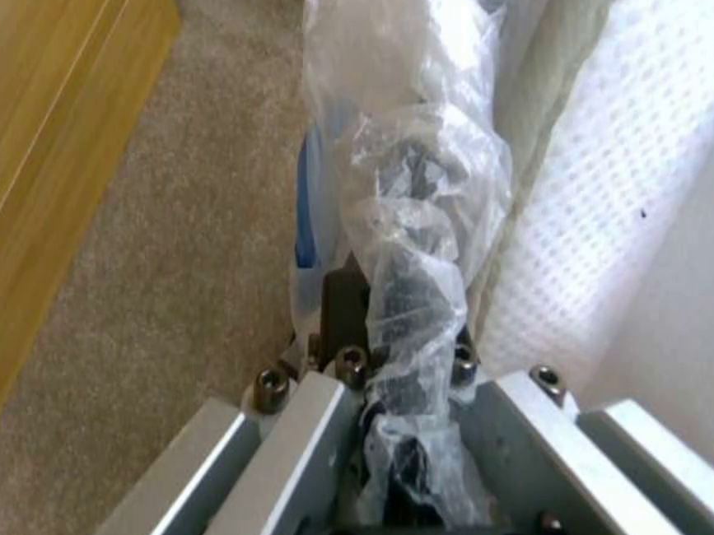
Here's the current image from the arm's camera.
the spot at pixel x=111, y=32 z distance from camera (cm): 31
the spot at pixel x=137, y=234 depth (from camera) (cm): 36
the spot at pixel x=278, y=527 distance to camera (cm): 6
distance between the spot at pixel x=278, y=527 and the spot at pixel x=111, y=32 (cm): 36
the spot at pixel x=17, y=138 depth (from camera) (cm): 27
depth to the spot at pixel x=241, y=230 (cm): 37
the spot at pixel x=63, y=396 observed depth (cm): 32
